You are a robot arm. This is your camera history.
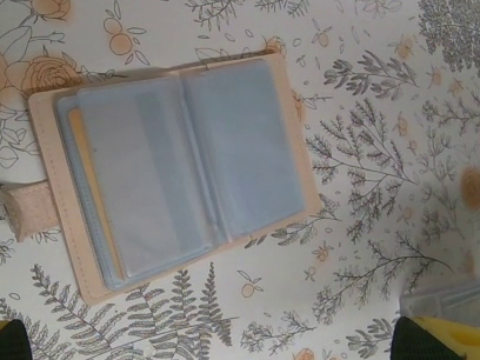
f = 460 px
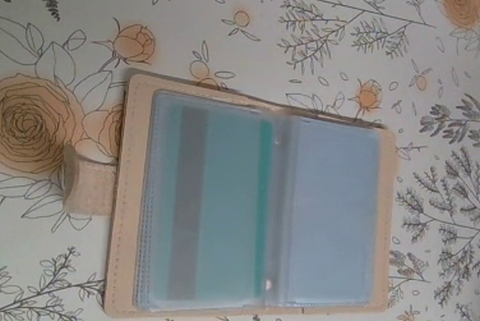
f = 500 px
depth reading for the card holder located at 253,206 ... 241 millimetres
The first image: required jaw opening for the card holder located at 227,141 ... 106 millimetres
